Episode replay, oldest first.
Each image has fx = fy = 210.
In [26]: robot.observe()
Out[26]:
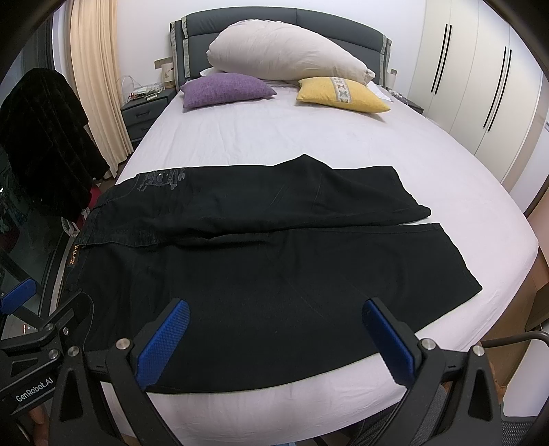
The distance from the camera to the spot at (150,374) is 6.2 cm.
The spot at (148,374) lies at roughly 6.0 cm from the camera.
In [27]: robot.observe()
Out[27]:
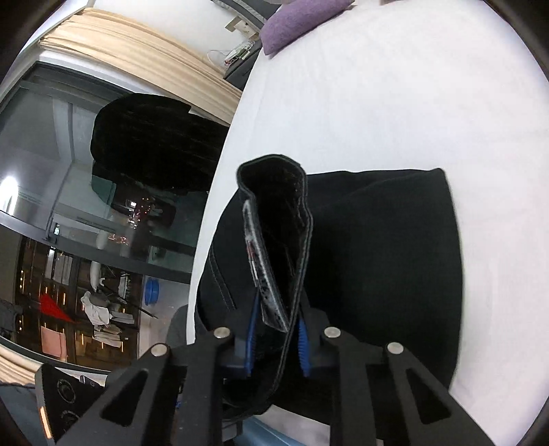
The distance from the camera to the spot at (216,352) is 6.5 cm.
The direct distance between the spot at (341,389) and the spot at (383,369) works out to 2.3 cm.
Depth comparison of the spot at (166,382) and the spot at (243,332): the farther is the spot at (243,332).
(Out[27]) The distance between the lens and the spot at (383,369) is 5.8 cm.
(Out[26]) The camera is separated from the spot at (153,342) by 6.8 cm.
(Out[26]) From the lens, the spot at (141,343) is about 6.5 cm away.
